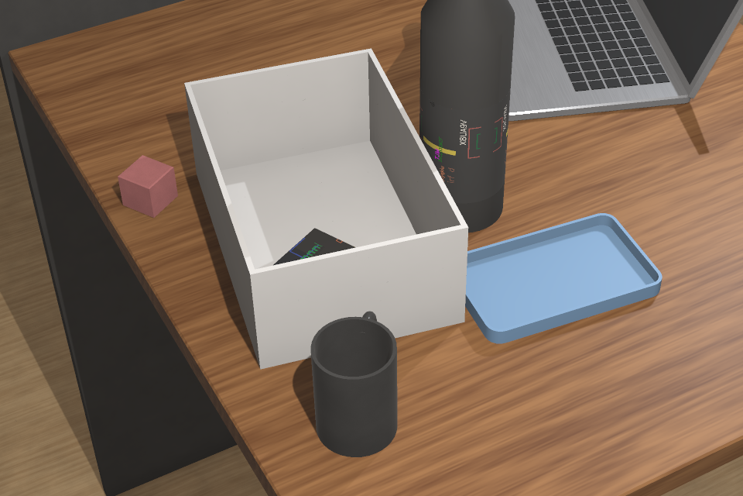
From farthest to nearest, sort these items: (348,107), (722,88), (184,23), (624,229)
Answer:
(184,23), (722,88), (348,107), (624,229)

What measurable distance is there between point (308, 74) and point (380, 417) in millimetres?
428

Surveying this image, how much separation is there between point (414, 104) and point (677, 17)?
32.8 cm

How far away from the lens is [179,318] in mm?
1287

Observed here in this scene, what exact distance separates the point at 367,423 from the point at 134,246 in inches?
14.46

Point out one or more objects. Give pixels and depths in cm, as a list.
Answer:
- tray (556, 277): 131.6 cm

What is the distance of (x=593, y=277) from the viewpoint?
1.32m

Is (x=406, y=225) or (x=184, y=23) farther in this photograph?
(x=184, y=23)

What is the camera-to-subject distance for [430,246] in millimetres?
1199

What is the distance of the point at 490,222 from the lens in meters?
1.38

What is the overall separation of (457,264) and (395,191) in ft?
0.71

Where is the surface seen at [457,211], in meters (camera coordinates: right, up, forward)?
(0.077, 0.033, 1.214)

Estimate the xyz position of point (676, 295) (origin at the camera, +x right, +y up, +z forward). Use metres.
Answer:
(0.295, -0.046, 1.299)

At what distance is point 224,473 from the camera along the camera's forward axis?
225.4 centimetres

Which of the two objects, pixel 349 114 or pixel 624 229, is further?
pixel 349 114

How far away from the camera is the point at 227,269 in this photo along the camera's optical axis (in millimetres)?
1338

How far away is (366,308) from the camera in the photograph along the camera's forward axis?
122.6cm

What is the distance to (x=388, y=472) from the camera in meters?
1.15
